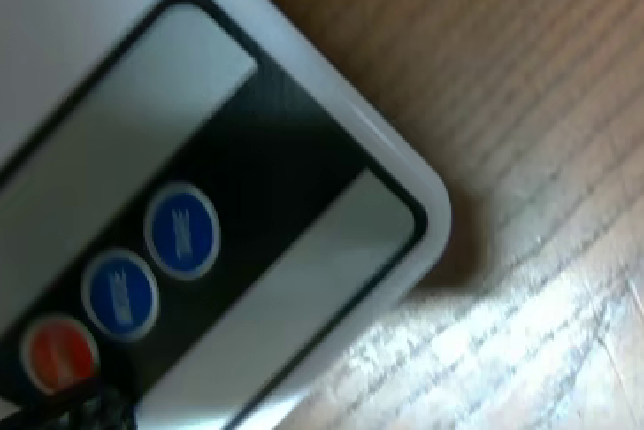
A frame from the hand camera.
Input: is it lined up with the red button at column 57, row 345 within 30 mm or not
Output: No
Input: On which side, left or right, of the fingers is the scale at column 140, row 213?
Output: Left
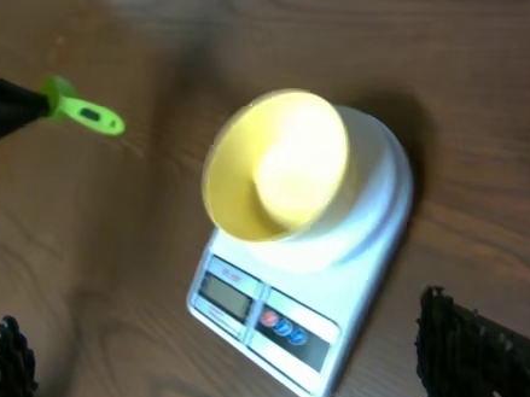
Input: On which side, left or right, of the fingers is the scale at column 281, row 293?
Output: Right
